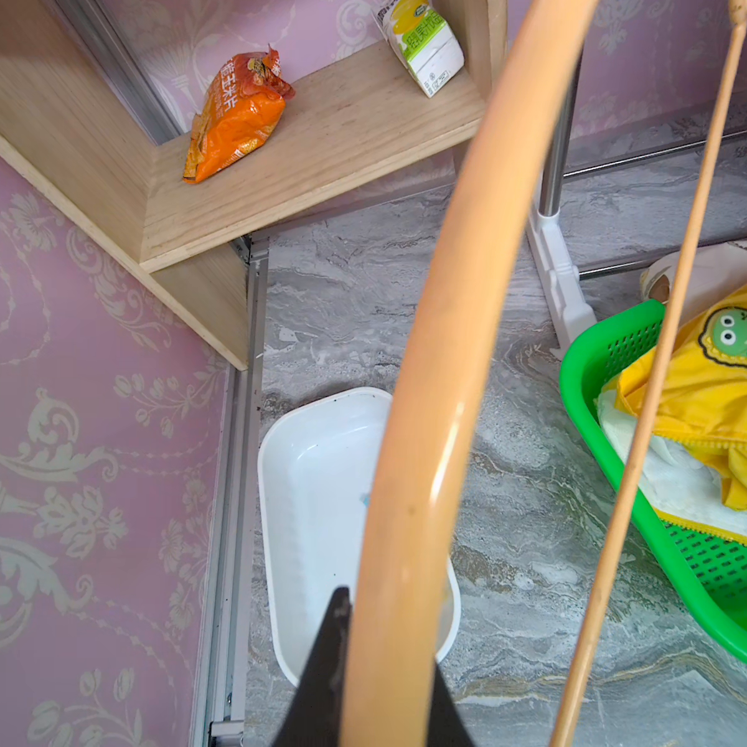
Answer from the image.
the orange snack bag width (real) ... 0.076 metres.
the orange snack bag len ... 0.159 metres.
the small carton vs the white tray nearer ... The small carton.
